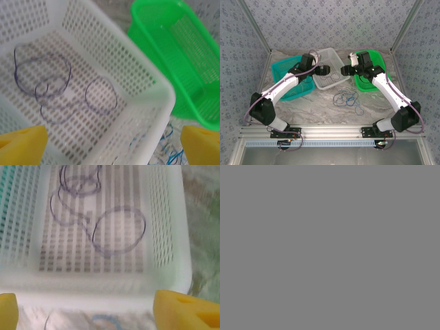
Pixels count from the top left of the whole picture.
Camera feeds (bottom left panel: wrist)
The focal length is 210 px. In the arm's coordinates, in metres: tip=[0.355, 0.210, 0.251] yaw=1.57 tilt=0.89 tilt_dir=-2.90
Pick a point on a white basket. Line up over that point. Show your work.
White basket: pixel (87, 291)
Going straight down, the gripper lands at: (122, 307)
Error right in the image: about -0.035 m
Error up in the image: about 0.016 m
Image right, in the arm's axes = (cos(yaw), sin(yaw)) = (cos(1.57), sin(1.57)) = (0.001, 1.000)
Image up, in the arm's axes = (-sin(yaw), cos(yaw)) = (-1.000, 0.001)
Move = error right * image right + error up * image up = -0.035 * (0.001, 1.000) + 0.016 * (-1.000, 0.001) = (-0.016, -0.035) m
Target = tip + move = (0.355, 0.210) + (-0.016, -0.035) = (0.339, 0.175) m
Distance to move = sqrt((-0.016)^2 + (-0.035)^2) = 0.038 m
Lined up already (within 0.02 m)? 0.038 >= 0.02, so no
